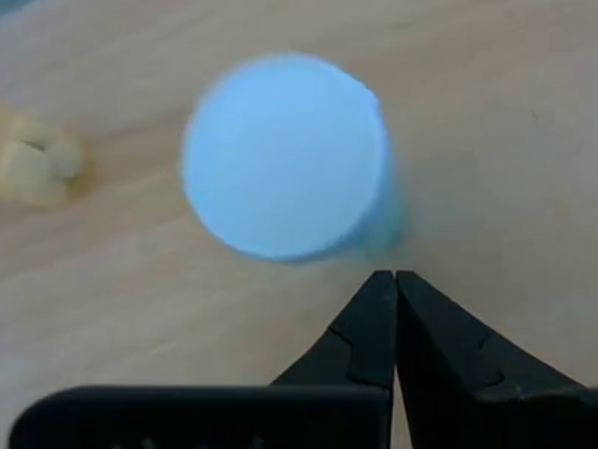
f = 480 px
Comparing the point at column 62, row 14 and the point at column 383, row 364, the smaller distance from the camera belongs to the point at column 383, row 364.
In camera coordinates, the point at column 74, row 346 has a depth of 12.0 cm.
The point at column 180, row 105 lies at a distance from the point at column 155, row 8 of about 2.8 cm.
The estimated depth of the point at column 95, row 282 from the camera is 12.0 cm.
